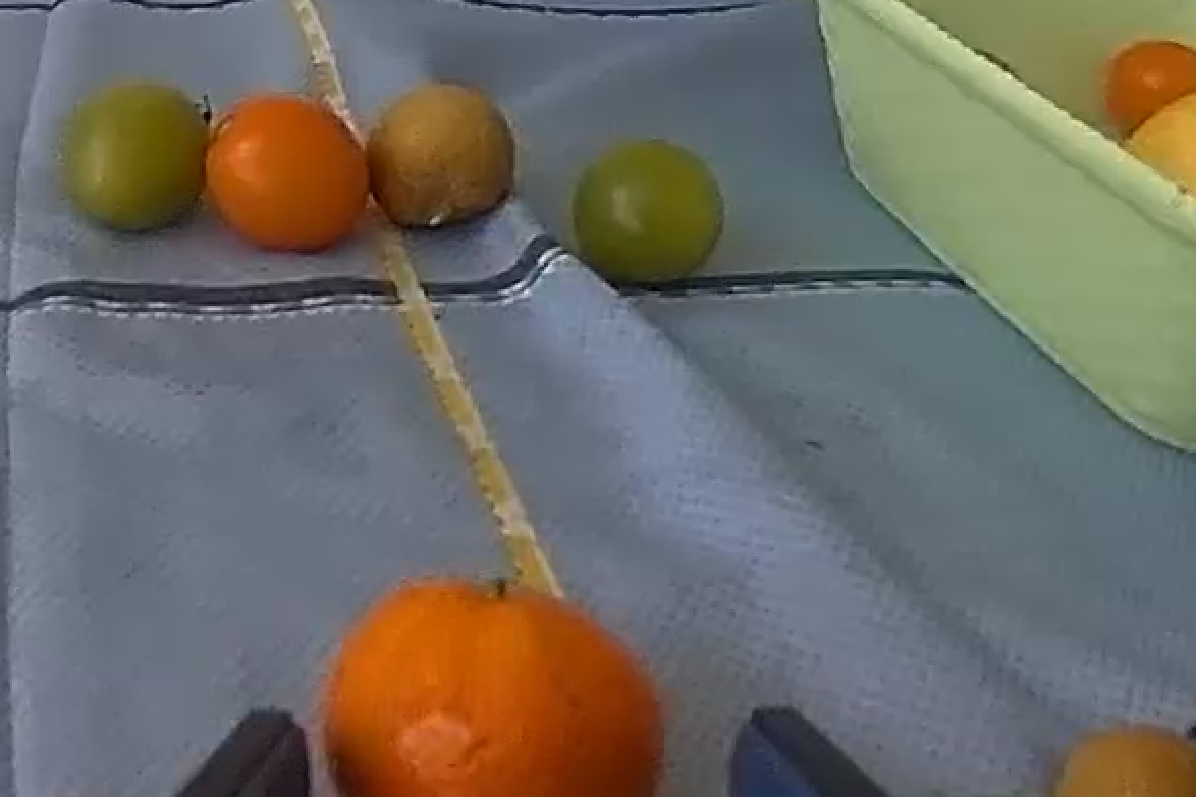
[request] In image coordinates where y increases downward, which object has the bigger y value: the large orange at (x=487, y=724) or the green fruit at (x=646, y=200)?
[reply] The large orange
[request] Which of the green fruit at (x=646, y=200) or the large orange at (x=487, y=724) could a straight wire from the camera reach only using the longer length?
[reply] The green fruit
